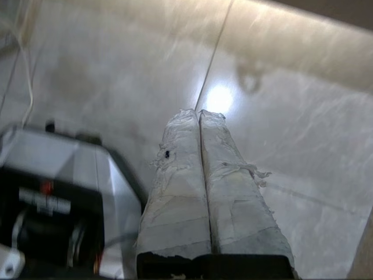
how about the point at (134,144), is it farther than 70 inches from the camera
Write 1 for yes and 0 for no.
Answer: 0
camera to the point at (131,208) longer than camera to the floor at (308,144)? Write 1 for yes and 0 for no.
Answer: 0
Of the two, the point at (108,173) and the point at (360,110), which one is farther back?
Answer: point at (360,110)
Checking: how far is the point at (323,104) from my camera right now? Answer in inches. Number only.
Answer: 31.0
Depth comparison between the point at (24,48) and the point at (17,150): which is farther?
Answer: point at (24,48)
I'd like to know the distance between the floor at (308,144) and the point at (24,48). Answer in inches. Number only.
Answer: 33.9
